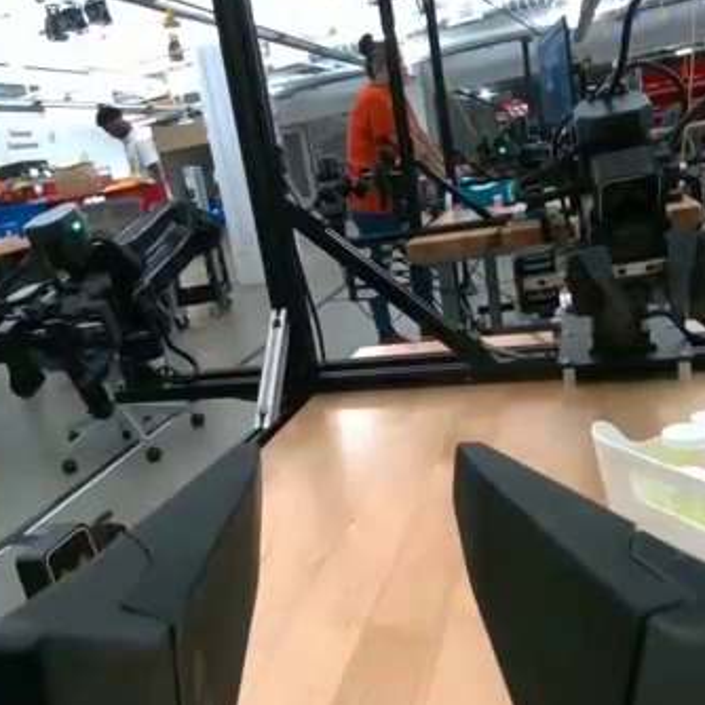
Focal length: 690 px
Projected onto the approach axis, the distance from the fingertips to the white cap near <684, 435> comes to twenty-eight centimetres.
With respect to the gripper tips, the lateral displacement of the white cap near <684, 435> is twenty-two centimetres right.
